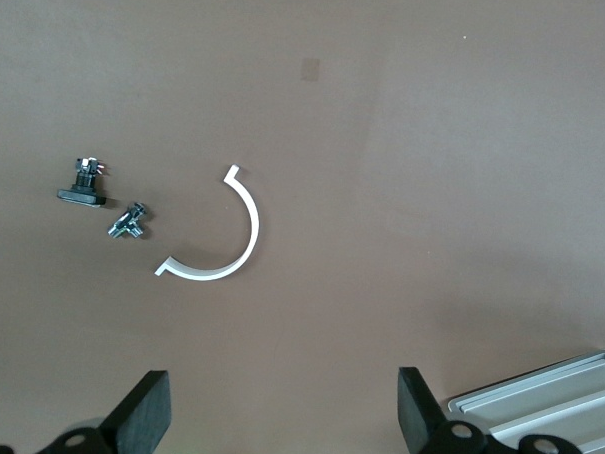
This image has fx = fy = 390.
Please tell me the depth of the table at pixel (279, 412) as seen from the camera. Report lengths in centimeters. A rough figure will do. Reply in plain English.
Answer:
The table at pixel (279, 412) sits 63 cm from the camera.
Which is nearer in depth, the point at (89, 102) or the point at (303, 371)? Reply in plain English.
Answer:
In the depth comparison of the point at (89, 102) and the point at (303, 371), the closer one is the point at (89, 102).
Can you tell how far the point at (212, 240) is from the camera (centimeters)? A rough figure will do. Reply in plain English.
Answer:
Seen from the camera, the point at (212, 240) lies at a depth of 57 cm.
So how far away from us is the point at (27, 270) in this picture (centimeters)? A rough figure will do. Reply in plain English.
Answer:
Looking through the camera, the point at (27, 270) is about 57 cm away.
